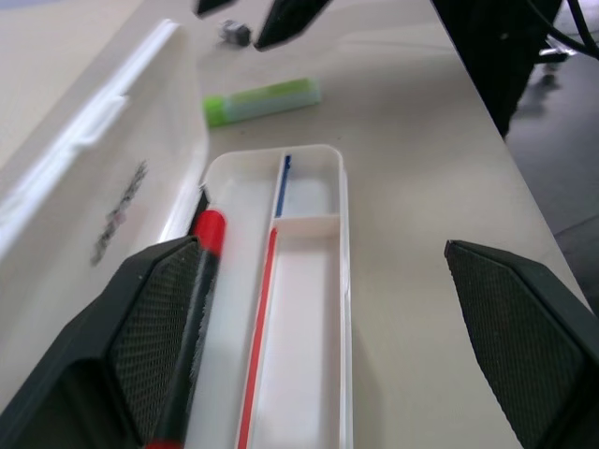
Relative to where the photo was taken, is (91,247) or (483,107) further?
(483,107)

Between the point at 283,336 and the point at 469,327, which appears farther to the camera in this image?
the point at 283,336

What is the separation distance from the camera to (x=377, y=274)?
177mm

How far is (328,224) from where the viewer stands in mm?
197

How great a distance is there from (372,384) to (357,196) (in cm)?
10.7

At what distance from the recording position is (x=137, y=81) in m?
0.139

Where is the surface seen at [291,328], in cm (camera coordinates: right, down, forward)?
(-0.3, 4.6, 16.6)

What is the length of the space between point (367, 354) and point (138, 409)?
0.106m

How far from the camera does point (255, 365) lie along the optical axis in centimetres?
15.6

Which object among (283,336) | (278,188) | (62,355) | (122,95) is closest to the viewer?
(62,355)

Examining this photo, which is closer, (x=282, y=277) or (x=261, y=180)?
(x=282, y=277)

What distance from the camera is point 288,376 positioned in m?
0.151

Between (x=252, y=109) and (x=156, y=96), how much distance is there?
13.0 centimetres

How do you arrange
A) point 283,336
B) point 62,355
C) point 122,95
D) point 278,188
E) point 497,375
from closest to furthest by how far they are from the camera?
point 62,355, point 497,375, point 122,95, point 283,336, point 278,188

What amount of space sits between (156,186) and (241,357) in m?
0.090

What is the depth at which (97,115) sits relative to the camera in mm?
118

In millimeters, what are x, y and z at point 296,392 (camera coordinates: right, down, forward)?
(-1, 66, 146)

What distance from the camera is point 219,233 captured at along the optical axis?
20.0cm

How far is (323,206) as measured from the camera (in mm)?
215

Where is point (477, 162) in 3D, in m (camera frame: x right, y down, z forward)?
(0.107, -0.038, 0.221)

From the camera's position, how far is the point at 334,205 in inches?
8.40

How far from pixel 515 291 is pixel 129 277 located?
0.247 ft

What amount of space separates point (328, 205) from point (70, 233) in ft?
0.436
